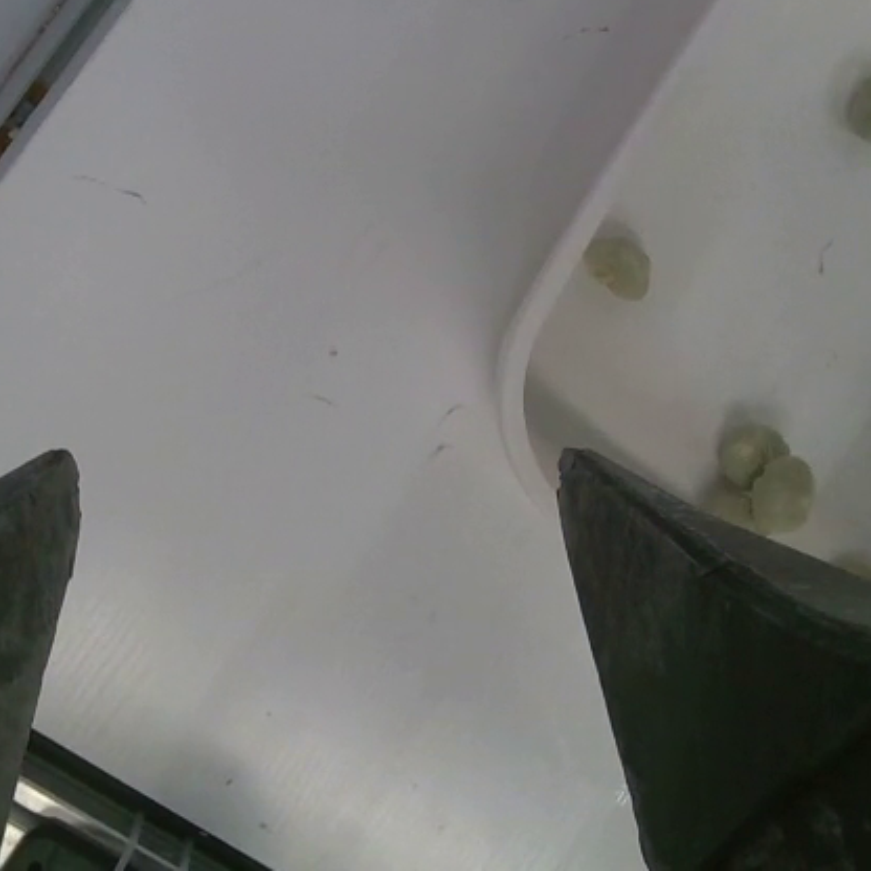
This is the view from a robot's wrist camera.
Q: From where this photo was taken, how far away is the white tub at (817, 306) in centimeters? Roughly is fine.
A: In this image, the depth of the white tub at (817, 306) is roughly 39 centimetres.
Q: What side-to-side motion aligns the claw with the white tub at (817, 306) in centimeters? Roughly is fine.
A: Laterally, the white tub at (817, 306) lies away from the gripper tips by 24 centimetres right.
